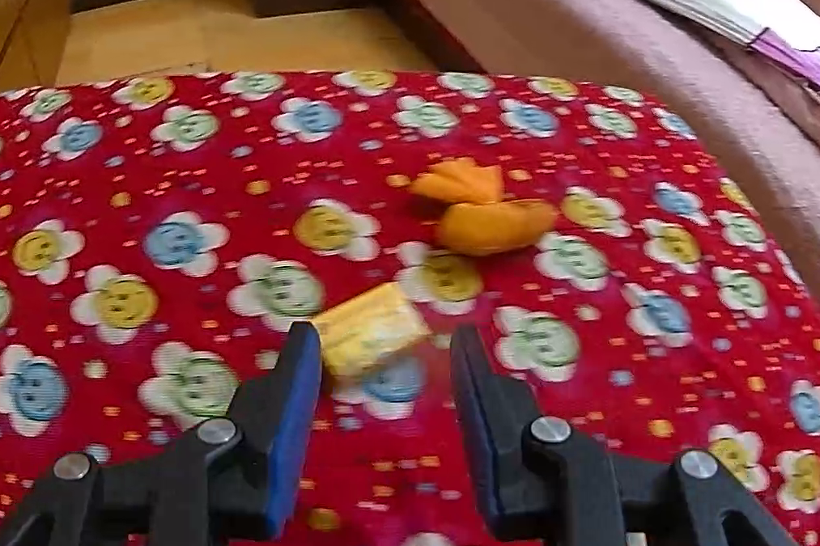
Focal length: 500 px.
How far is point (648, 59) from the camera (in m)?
0.757
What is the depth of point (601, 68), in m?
0.836
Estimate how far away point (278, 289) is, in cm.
20.6
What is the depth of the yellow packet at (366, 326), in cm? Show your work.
Physical size: about 2.8 cm
Endpoints: (351, 298), (385, 363)
Apparent size = sqrt((385 - 351)^2 + (363 - 298)^2) = 73 px
Depth = focal length * physical size / apparent size = 500 * 2.8 / 73 = 19.2 cm
